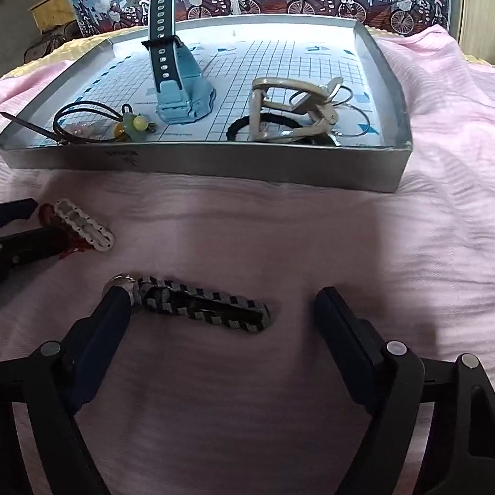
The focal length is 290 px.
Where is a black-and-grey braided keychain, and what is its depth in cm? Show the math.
Pixel: (204, 305)
Edge pixels: (184, 316), (191, 286)
Size in the image = sqrt((191 - 184)^2 + (316 - 286)^2) = 31 px
Physical size: about 1.3 cm
Distance = focal length * physical size / size in the image = 290 * 1.3 / 31 = 12.2 cm
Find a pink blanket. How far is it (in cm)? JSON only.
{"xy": [459, 217], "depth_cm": 11.4}
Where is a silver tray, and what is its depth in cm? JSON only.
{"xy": [204, 166], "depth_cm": 16.1}
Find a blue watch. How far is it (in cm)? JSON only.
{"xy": [181, 88], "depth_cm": 18.4}
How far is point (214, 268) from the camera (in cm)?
12.5
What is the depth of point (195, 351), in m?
0.102
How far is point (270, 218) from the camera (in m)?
0.138
